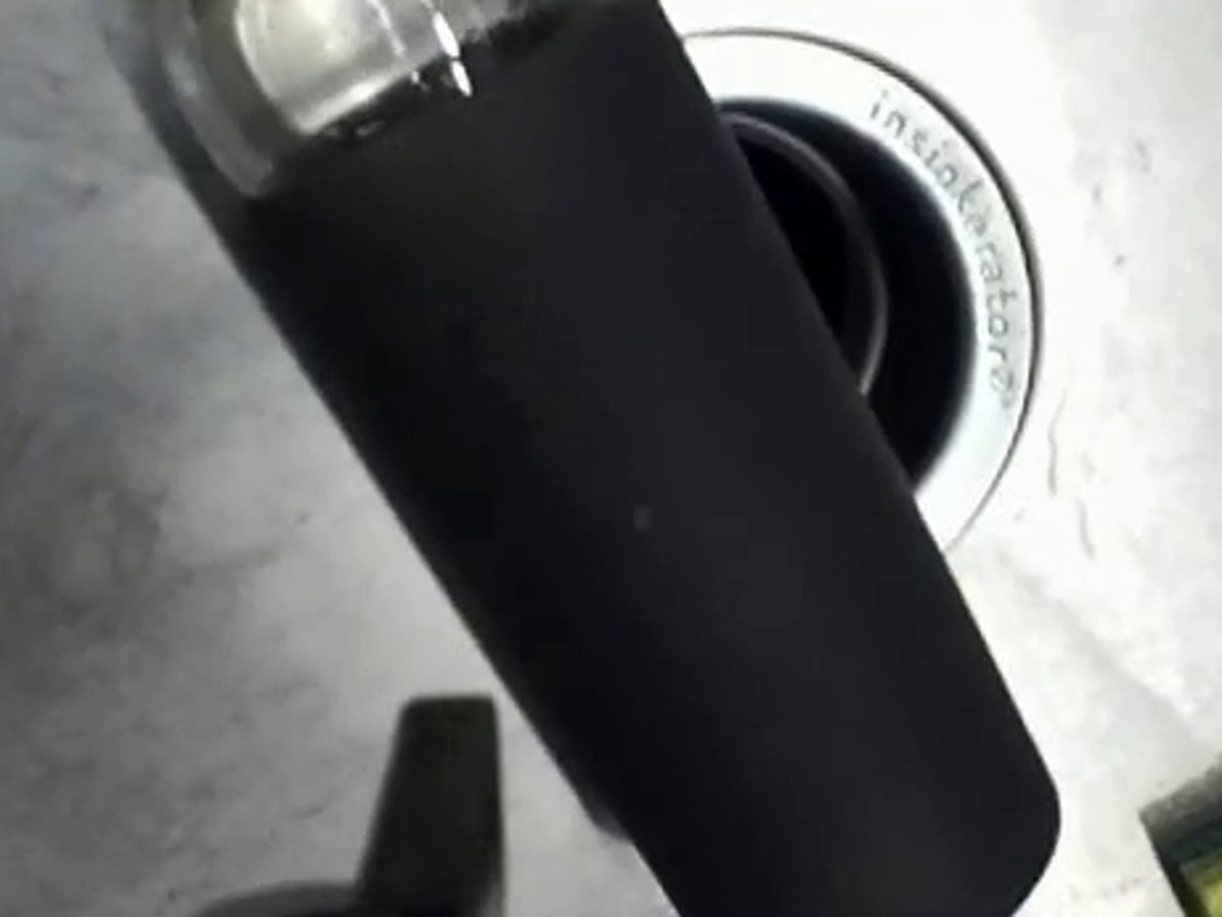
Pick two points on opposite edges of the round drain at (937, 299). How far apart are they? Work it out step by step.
Real size ≈ 9.1 cm
Edges: (806, 40), (1012, 447)
Apparent size = sqrt((1012 - 806)^2 + (447 - 40)^2) = 456 px
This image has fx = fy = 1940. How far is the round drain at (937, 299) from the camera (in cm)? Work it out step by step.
Depth = focal length * real size / apparent size = 1940 * 9.1 / 456 = 38.7 cm
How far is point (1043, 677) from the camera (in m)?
0.41
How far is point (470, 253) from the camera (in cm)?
29.0
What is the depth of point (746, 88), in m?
0.36
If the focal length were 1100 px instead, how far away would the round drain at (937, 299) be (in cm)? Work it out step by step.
Depth = focal length * real size / apparent size = 1100 * 9.1 / 456 = 22.0 cm
